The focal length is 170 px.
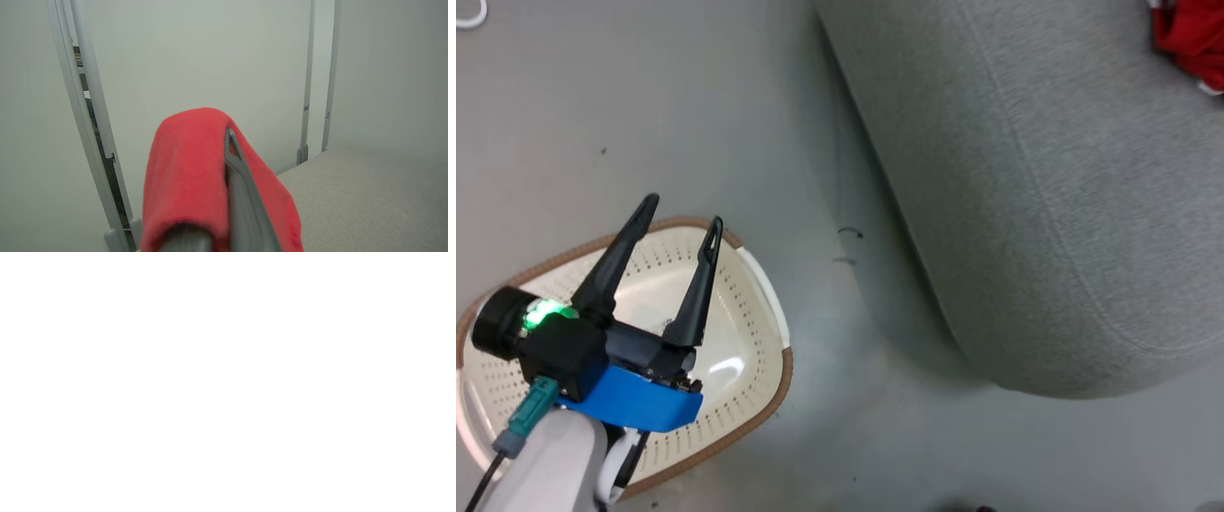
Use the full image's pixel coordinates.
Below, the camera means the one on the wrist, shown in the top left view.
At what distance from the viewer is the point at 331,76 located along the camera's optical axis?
925mm

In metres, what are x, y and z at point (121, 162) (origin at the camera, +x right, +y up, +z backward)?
(-0.318, -0.120, -0.532)

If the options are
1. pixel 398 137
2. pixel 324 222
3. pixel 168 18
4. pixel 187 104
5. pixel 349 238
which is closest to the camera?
pixel 349 238

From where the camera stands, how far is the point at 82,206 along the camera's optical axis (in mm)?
490

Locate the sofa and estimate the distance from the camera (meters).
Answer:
(367, 196), 0.461 meters

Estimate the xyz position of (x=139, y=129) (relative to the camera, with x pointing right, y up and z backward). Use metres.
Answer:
(-0.264, -0.014, -0.539)

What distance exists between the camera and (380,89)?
0.733m

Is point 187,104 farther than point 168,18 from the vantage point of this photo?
Yes

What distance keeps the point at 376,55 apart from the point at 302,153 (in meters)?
0.685

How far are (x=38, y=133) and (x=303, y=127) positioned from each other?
1.215m

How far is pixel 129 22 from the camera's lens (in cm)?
45.6

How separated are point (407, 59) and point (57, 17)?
1.145 m

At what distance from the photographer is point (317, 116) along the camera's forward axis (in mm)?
1071

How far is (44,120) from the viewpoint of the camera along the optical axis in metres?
0.405

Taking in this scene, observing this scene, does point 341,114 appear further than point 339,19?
Yes

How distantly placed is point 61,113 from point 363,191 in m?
0.856

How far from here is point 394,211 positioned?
15.83 inches

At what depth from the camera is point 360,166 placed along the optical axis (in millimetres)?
616
